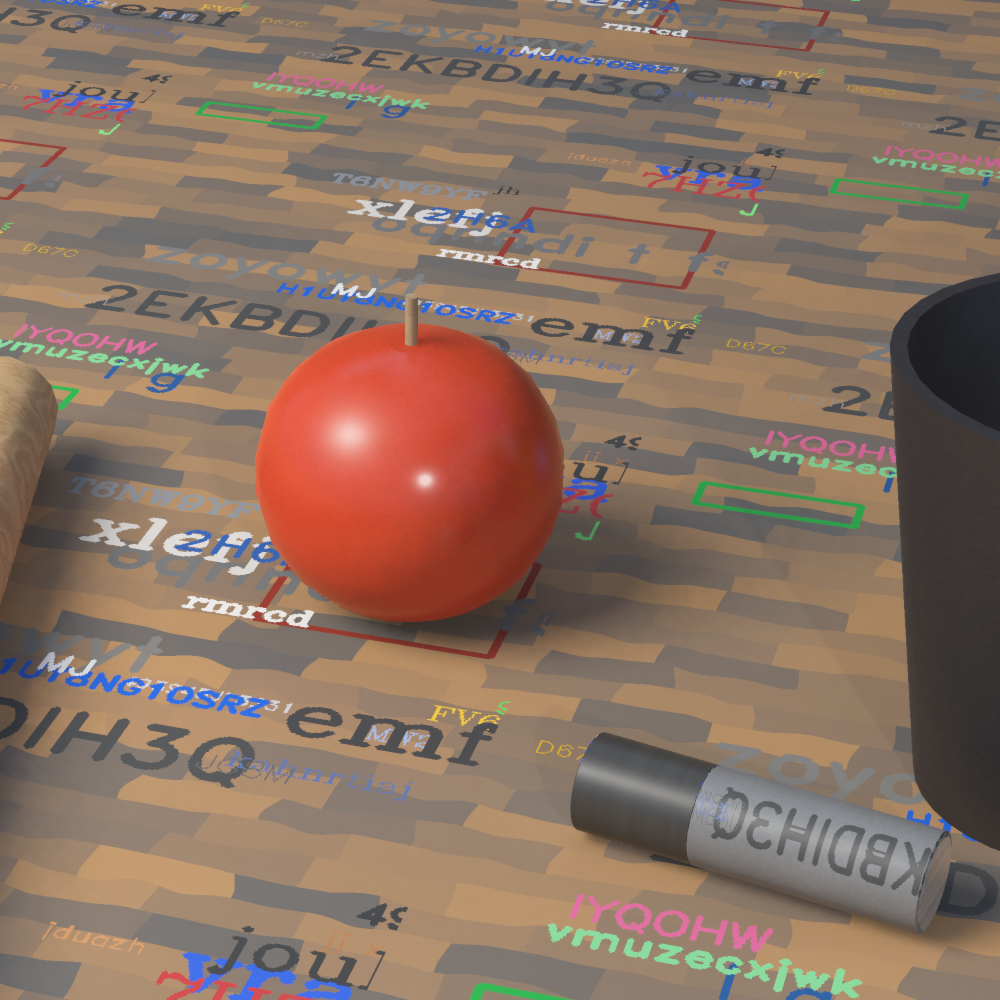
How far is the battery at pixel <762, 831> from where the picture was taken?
49.1 centimetres

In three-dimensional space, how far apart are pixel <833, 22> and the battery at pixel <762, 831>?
46.4 centimetres

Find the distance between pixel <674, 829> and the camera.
49.7 centimetres

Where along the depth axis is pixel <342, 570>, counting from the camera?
55.2 centimetres

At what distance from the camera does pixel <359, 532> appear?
54.6 centimetres

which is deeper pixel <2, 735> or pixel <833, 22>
pixel <833, 22>

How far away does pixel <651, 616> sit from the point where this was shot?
58.1 centimetres

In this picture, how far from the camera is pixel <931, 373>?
51.3 centimetres

